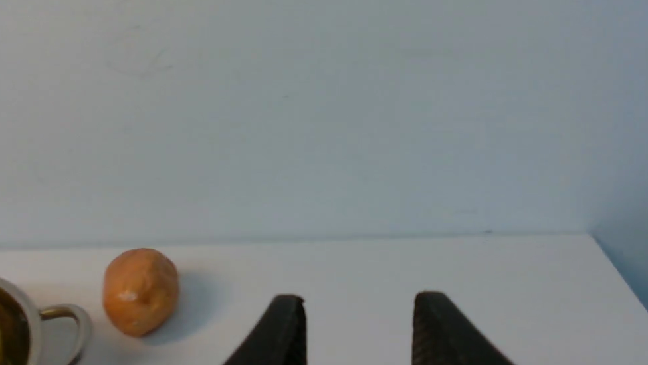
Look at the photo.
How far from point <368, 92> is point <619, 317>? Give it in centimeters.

30.4 cm

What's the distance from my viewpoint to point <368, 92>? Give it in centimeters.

57.3 cm

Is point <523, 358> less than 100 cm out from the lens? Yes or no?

yes

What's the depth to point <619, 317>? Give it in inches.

21.0 in

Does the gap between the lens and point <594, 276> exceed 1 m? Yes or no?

no

